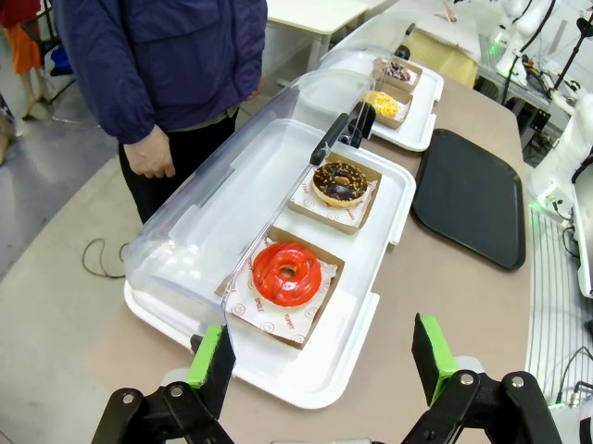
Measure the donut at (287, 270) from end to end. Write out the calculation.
Real size: about 8.8 cm
Opposite edges: (253, 274), (321, 274)
Size in pixels = 321 - 253 = 68 px
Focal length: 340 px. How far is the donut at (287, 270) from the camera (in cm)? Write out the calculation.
Distance = focal length * real size / size in pixels = 340 * 8.8 / 68 = 44.0 cm
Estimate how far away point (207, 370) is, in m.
0.105
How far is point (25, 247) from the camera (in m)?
1.298
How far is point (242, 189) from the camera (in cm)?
55.0
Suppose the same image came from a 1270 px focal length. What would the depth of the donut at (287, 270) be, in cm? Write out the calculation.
Distance = focal length * real size / size in pixels = 1270 * 8.8 / 68 = 164.4 cm
